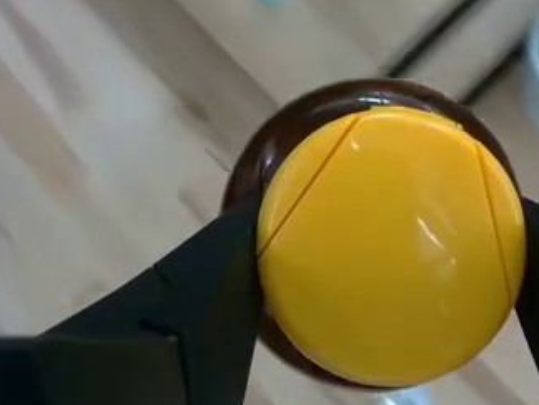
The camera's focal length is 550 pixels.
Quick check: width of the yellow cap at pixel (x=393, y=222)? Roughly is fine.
4 cm

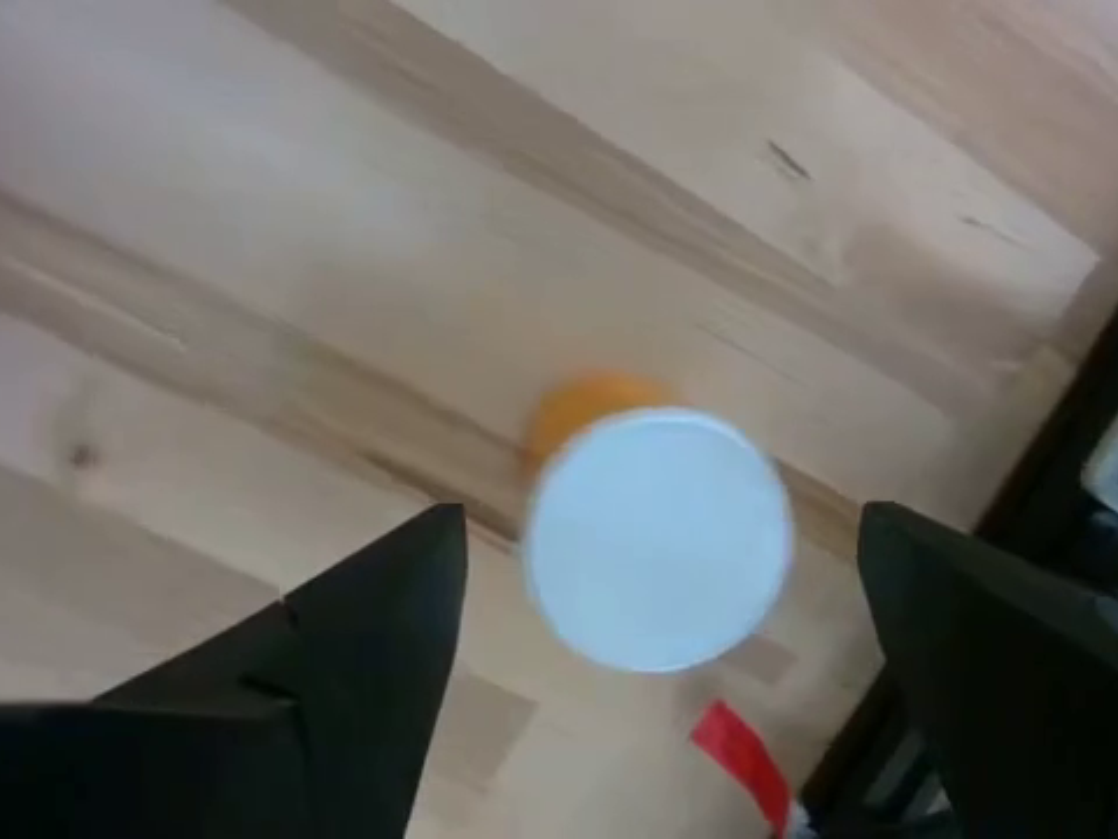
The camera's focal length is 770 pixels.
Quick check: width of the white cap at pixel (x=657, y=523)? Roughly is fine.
4 cm

